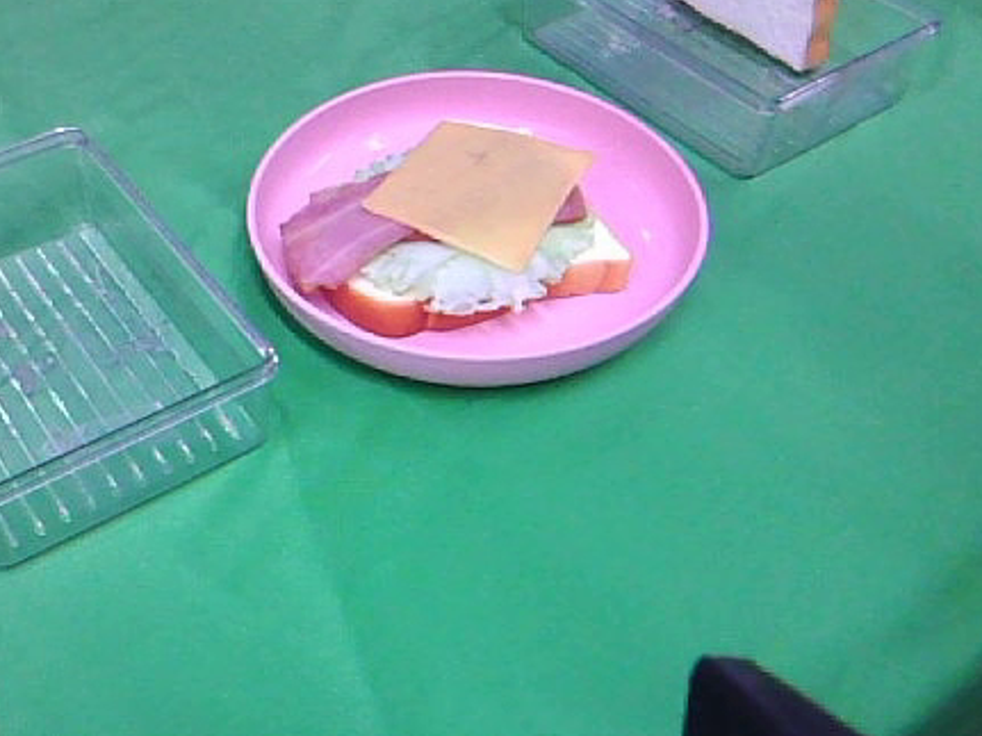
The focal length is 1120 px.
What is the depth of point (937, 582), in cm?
42.1
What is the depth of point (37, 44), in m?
0.675
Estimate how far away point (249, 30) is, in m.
0.682
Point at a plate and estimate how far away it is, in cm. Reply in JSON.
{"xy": [643, 187], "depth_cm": 54.6}
